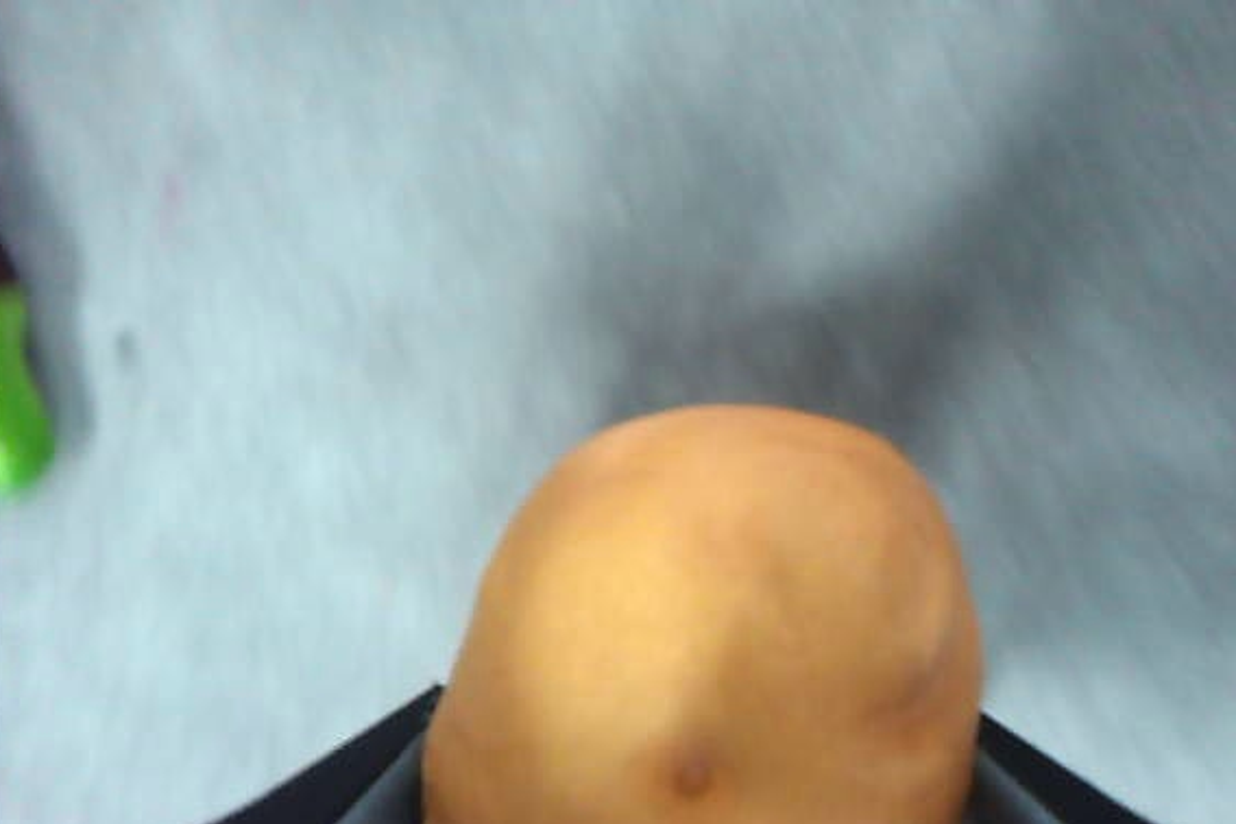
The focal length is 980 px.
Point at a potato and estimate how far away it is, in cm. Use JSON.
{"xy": [698, 742], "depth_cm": 8.2}
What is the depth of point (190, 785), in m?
0.173
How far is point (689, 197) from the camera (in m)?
0.131
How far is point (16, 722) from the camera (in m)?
0.175
